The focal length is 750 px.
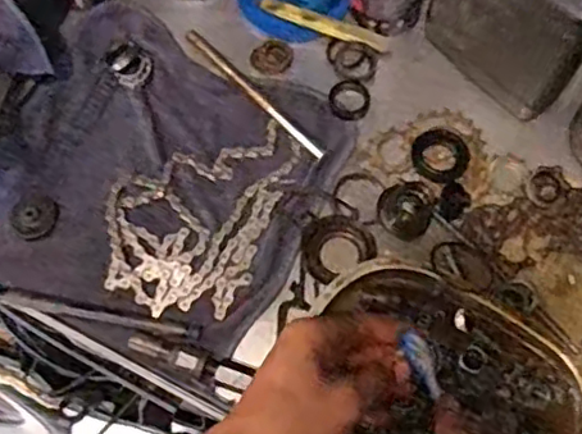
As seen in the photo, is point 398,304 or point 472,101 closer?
point 398,304

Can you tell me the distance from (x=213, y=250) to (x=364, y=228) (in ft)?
0.408

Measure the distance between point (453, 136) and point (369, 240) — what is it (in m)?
0.118

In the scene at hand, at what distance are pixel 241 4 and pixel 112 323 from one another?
1.045 ft

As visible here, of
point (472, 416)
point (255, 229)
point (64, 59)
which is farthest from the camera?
point (64, 59)

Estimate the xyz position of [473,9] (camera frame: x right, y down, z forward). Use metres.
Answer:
(0.143, -0.162, 0.589)

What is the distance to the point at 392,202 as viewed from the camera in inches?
23.95

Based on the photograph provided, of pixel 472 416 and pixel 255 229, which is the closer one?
pixel 472 416

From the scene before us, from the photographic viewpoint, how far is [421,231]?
613mm

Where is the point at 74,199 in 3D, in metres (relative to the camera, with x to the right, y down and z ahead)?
(-0.180, -0.015, 0.626)

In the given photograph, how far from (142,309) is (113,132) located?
0.165 meters

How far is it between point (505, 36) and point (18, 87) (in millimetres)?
412

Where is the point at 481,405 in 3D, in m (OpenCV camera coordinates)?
(0.142, 0.141, 0.558)

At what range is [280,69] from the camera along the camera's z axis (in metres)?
0.672

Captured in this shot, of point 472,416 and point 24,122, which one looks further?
point 24,122

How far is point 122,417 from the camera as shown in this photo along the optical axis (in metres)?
0.817

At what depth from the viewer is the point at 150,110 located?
0.661 metres

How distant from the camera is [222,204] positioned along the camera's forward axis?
24.48 inches

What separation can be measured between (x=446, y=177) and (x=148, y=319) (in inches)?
10.56

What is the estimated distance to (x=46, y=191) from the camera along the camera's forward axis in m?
0.627

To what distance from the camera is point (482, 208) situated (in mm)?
623

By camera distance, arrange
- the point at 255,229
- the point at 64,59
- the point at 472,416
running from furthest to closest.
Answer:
1. the point at 64,59
2. the point at 255,229
3. the point at 472,416

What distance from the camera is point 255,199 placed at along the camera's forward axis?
622 millimetres
